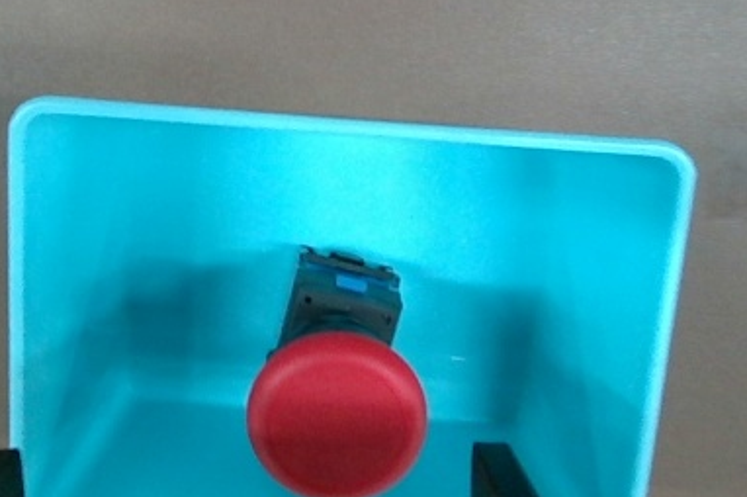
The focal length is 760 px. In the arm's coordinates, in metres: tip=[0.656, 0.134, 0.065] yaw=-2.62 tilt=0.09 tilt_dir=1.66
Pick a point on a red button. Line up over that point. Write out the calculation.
Red button: pixel (339, 411)
Where the gripper would land: (251, 463)
Offset right in the picture ~ 0.019 m
Offset up in the picture ~ 0.013 m
Picture right, in the arm's axes = (cos(yaw), sin(yaw)) = (cos(-2.62), sin(-2.62)) = (-0.867, -0.498)
Picture up, in the arm's axes = (-sin(yaw), cos(yaw)) = (0.498, -0.867)
Move = offset right * picture right + offset up * picture up = 0.019 * (-0.867, -0.498) + 0.013 * (0.498, -0.867) = (-0.010, -0.021) m
Target = tip + move = (0.656, 0.134) + (-0.010, -0.021) = (0.646, 0.113) m
Distance to move = sqrt((-0.010)**2 + (-0.021)**2) = 0.023 m
Lined up to begin with (within 0.02 m)? 0.023 >= 0.02, so no
